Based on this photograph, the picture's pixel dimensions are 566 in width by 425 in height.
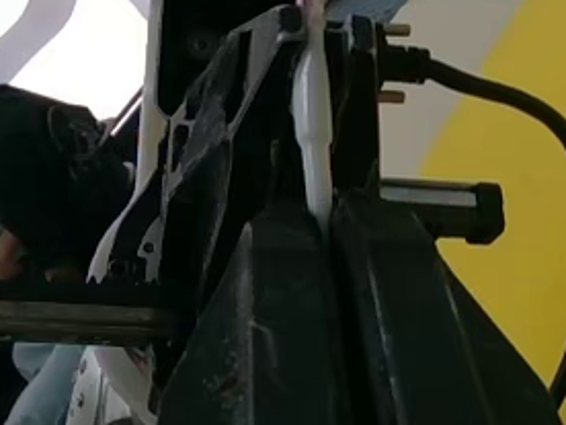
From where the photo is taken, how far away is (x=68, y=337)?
5.71 inches

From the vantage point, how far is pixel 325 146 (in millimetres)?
99

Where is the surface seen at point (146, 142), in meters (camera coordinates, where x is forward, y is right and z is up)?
(0.210, -0.036, 0.018)

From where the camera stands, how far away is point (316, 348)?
0.223 feet

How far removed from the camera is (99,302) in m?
0.145

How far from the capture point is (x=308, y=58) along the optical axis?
10.5 cm

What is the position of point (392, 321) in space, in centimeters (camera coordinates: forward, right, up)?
(7.0, 0.9, -0.9)

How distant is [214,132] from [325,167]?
37mm

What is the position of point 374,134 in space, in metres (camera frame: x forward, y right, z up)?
(0.120, 0.013, 0.012)

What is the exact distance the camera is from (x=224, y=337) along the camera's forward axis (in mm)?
71

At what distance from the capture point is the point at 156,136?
0.207m

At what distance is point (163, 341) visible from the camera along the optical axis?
0.149m

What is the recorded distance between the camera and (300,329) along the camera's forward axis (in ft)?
0.228
